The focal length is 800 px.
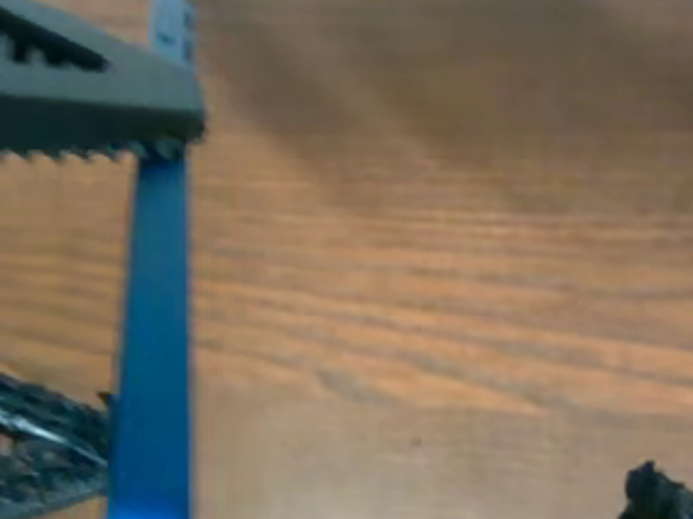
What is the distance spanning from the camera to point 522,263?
37.1 centimetres

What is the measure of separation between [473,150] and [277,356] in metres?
0.14

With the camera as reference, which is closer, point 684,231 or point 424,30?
point 684,231

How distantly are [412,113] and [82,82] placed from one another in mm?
312

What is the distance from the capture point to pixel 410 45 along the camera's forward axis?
0.41 meters

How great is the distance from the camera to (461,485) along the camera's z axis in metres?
0.35

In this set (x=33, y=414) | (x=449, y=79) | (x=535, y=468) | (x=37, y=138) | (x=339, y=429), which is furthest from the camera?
(x=449, y=79)

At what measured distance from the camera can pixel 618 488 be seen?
0.34 metres

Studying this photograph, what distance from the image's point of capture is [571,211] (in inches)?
14.68

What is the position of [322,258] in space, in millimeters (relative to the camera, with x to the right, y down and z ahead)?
(-13, 0, 393)

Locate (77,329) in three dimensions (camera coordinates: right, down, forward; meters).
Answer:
(-0.145, 0.037, 0.412)

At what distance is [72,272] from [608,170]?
0.902 feet

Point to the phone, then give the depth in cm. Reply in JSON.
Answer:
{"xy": [143, 410], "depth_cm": 7.1}

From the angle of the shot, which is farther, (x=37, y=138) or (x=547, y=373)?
(x=547, y=373)

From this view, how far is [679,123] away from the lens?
14.69 inches

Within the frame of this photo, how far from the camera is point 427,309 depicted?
1.229ft

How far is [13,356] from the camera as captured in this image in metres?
0.42

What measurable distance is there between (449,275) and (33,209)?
0.24m
